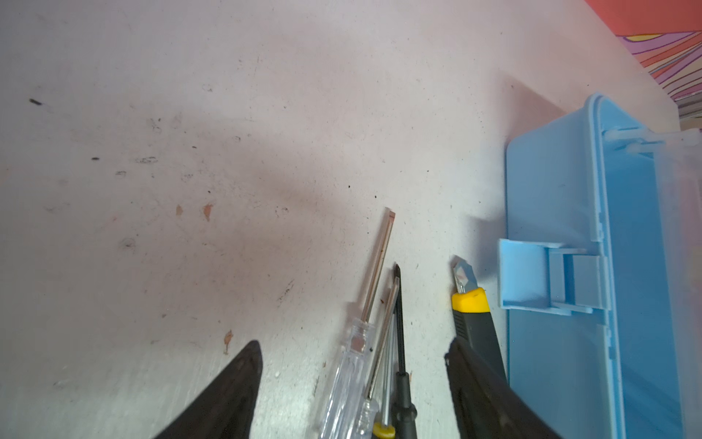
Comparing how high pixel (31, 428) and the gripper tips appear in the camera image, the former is lower.
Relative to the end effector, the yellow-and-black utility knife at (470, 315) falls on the right.
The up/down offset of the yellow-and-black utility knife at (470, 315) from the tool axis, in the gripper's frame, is 5.8 centimetres down.
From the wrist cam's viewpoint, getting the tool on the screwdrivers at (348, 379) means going down.
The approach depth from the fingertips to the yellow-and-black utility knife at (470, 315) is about 7.1 centimetres.
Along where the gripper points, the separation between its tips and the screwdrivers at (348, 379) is 2.8 centimetres.
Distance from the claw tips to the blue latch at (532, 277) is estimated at 16.4 centimetres.
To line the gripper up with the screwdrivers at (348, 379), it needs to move 0.2 centimetres to the left.
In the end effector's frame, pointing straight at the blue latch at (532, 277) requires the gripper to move down.
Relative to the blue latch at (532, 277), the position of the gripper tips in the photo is lower.
